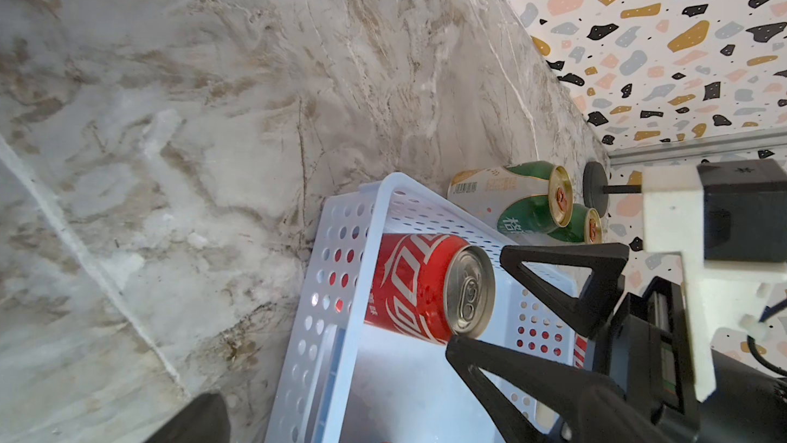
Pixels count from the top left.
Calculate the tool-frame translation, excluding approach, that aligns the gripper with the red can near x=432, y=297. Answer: 0.7 inches right and 2.0 inches down.
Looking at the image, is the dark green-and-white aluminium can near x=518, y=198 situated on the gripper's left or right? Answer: Right.
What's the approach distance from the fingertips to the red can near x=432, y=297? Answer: 3.9 inches.
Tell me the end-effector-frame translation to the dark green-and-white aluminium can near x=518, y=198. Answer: 4.2 inches right, 2.3 inches down and 9.2 inches forward.
